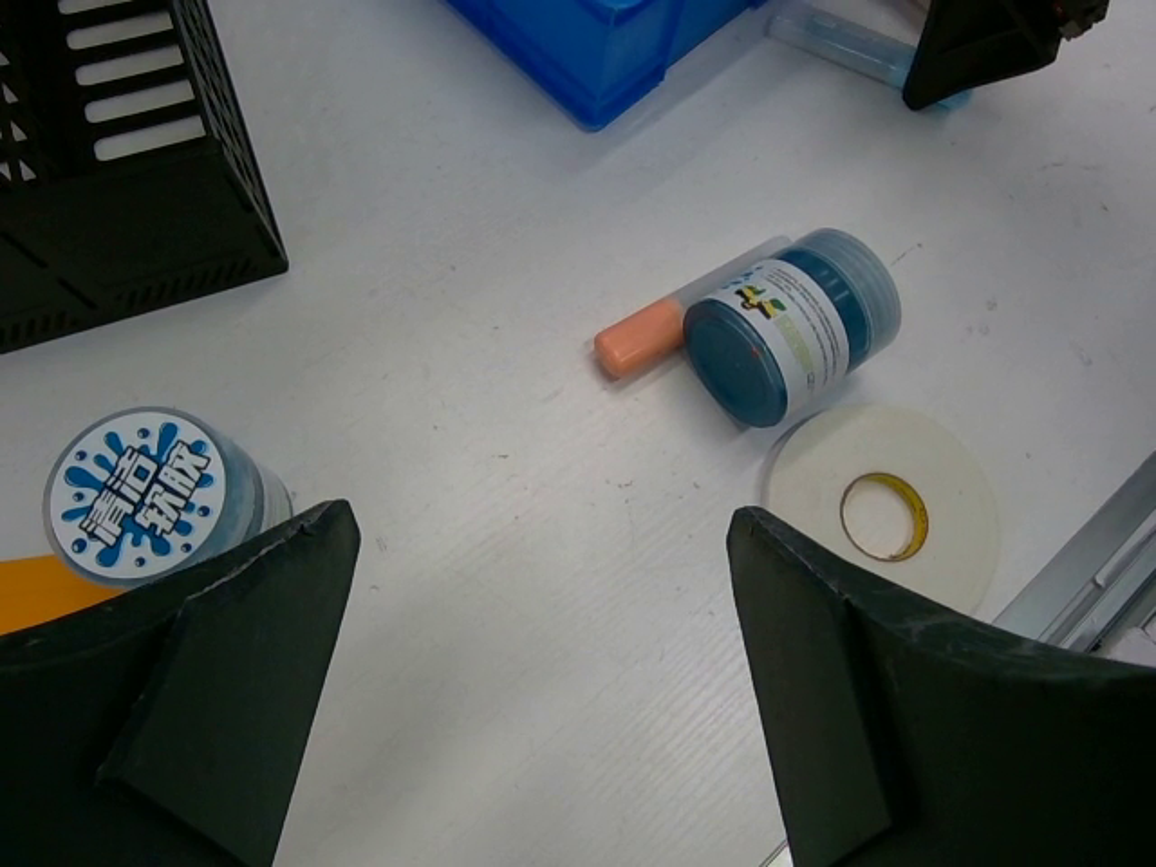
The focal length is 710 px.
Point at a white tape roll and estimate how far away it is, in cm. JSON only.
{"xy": [940, 488], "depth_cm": 32.9}
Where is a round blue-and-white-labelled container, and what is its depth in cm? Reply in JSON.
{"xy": [136, 497], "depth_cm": 24.0}
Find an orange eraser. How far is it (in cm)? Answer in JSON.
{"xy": [636, 340], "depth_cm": 32.8}
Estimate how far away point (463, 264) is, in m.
0.352
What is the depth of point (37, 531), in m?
0.301
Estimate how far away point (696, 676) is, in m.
0.305
